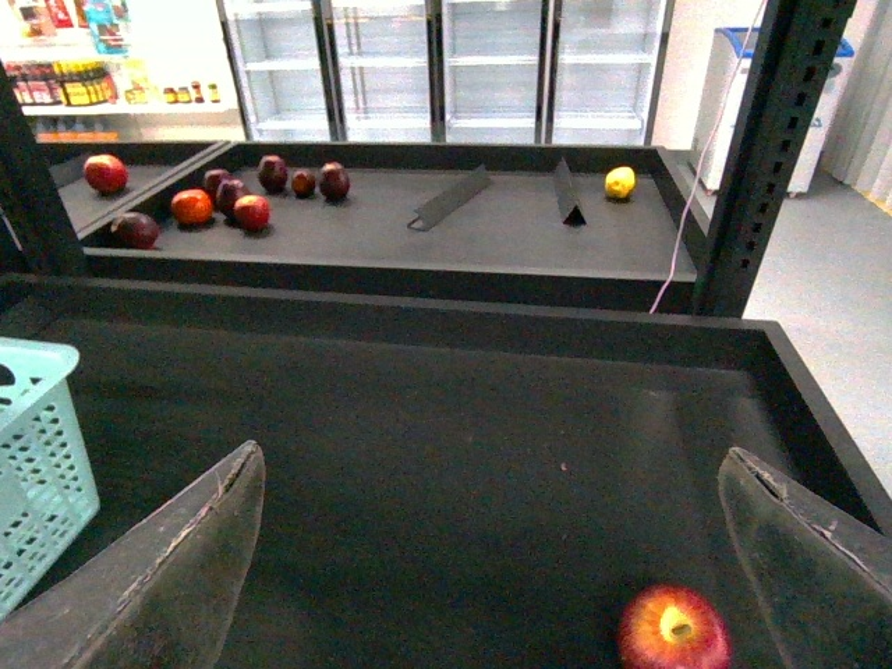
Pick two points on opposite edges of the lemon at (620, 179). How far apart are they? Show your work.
Physical span ≈ 8.5 cm
Edge pixels: (620, 166), (620, 201)
Span in the image = 201 − 166 = 35 px
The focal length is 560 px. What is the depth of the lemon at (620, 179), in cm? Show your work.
Distance from the camera = focal length × physical span ÷ span in the image = 560 × 8.5 ÷ 35 = 136.0 cm
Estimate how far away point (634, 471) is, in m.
0.64
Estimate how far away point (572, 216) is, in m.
1.25
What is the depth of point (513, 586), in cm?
52.0
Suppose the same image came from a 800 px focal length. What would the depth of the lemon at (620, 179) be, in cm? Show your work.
Distance from the camera = focal length × physical span ÷ span in the image = 800 × 8.5 ÷ 35 = 194.3 cm
